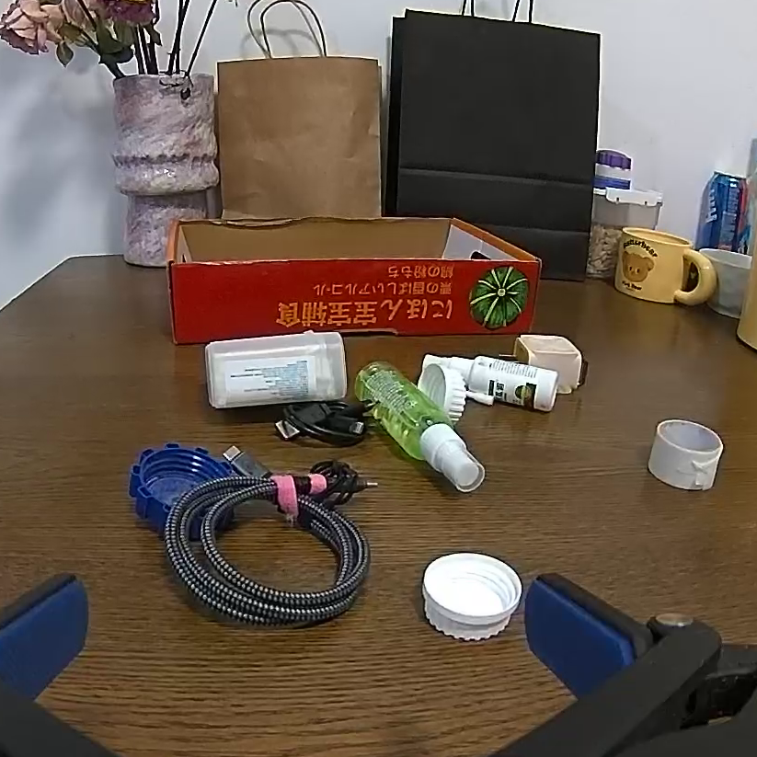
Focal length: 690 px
With x counting up from the image's left edge, would assigning the white nasal spray's x to the yellow mug by mistake give an x that is too small or too large? Format: JSON
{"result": "too small"}
If the yellow mug were shoved to the right across the picture, would it head toward the middle or the edge? Format: JSON
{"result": "the edge"}
Towing the yellow mug and the white nasal spray away from the lens together, is the white nasal spray the trailing one? Format: JSON
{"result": "yes"}
Is the beige cube at (x=552, y=356)'s pixel column index in the image higher than the green spray bottle at (x=409, y=418)'s? Format: JSON
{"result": "yes"}
If the white nasal spray were pushed directly toward the centre of the photo, which way would it move in the image, left or right? Format: JSON
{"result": "left"}
Held up as a printed transparency and seen from its printed side, which side of the white pill bottle at (x=276, y=370) would the white screw cap at (x=471, y=595) be on, right or left? Format: JSON
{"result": "right"}
